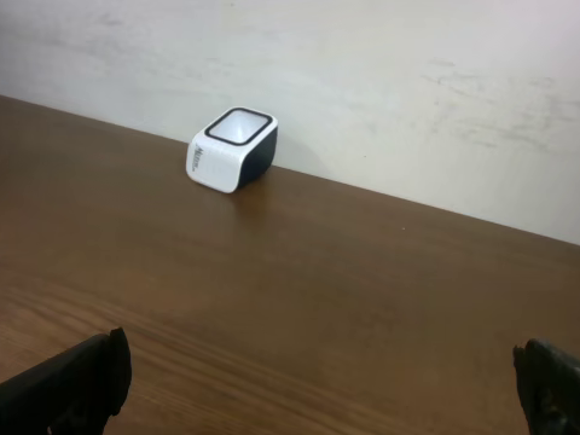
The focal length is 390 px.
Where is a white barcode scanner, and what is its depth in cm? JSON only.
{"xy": [230, 155], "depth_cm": 52.4}
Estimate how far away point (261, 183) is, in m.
0.597
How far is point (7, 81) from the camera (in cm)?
74.7
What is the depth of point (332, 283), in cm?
41.2
